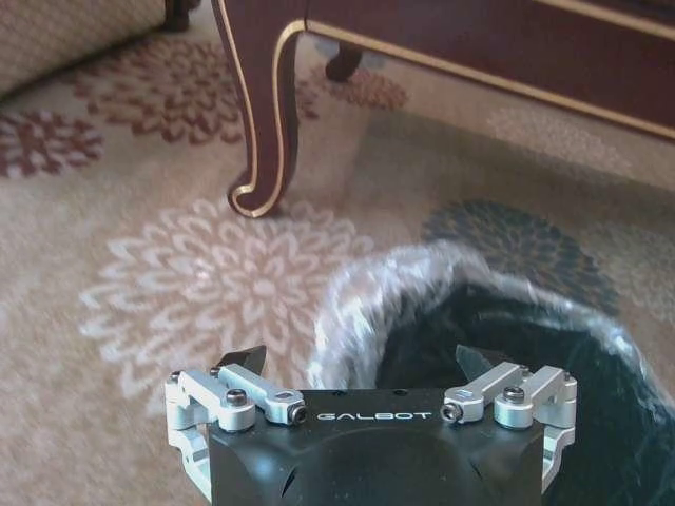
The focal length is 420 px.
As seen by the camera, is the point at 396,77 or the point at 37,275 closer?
the point at 37,275

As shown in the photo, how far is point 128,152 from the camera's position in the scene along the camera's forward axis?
0.75 metres

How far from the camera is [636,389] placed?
10.30 inches

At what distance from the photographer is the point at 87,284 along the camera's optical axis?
0.53m

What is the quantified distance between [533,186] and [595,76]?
57.9 centimetres

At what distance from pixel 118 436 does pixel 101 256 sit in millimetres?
261

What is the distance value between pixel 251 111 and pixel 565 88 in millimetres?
391

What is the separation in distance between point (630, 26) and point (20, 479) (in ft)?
2.40

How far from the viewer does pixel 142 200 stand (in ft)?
2.18

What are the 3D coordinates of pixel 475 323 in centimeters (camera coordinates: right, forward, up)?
(9.5, 28.9, -4.5)

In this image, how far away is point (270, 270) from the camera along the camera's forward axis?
619 millimetres

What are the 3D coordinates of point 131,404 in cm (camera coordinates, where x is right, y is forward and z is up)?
(-22.1, 43.8, -15.5)

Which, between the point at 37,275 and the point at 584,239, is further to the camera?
the point at 584,239

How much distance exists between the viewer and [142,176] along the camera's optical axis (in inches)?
27.88

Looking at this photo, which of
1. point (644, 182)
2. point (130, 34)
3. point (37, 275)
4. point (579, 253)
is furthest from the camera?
point (644, 182)

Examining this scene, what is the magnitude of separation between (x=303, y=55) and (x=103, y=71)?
23.16 inches

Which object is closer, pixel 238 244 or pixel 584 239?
pixel 238 244

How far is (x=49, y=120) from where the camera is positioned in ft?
2.51

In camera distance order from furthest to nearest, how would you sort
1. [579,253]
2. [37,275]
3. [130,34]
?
[130,34]
[579,253]
[37,275]

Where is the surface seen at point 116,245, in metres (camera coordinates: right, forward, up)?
(-0.316, 0.587, 0.019)

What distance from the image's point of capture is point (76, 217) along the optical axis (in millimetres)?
608

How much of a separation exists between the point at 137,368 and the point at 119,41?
86.9 centimetres

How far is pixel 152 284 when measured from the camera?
1.816 ft
